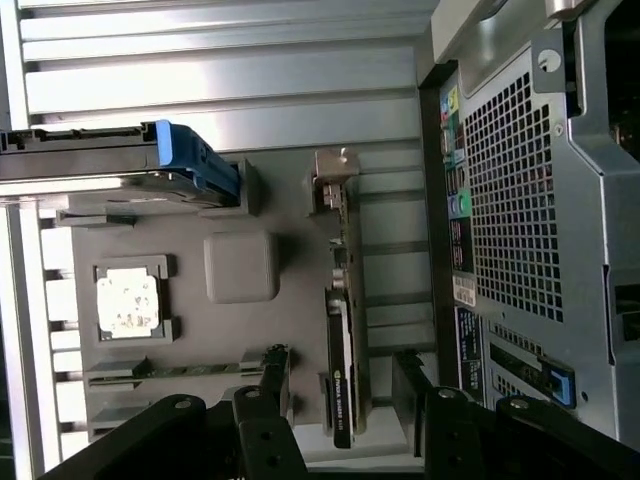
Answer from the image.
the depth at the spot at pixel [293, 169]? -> 0.299 meters
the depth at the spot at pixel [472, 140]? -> 0.240 meters
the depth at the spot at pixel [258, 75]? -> 0.298 meters
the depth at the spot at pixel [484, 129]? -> 0.221 meters
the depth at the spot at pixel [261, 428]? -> 0.085 meters
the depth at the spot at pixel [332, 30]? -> 0.298 meters
